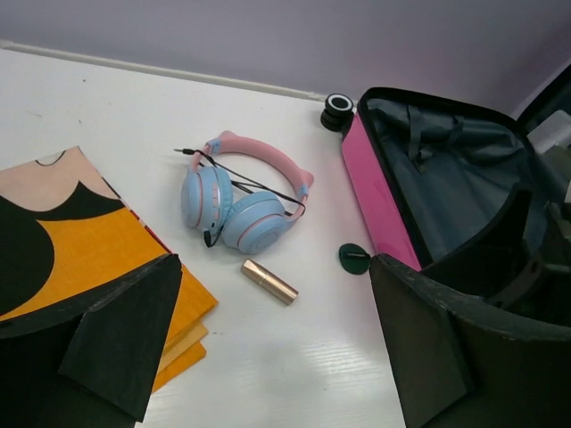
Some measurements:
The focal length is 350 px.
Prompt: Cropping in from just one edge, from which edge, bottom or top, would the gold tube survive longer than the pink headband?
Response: top

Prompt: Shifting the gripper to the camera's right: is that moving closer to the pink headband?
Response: no

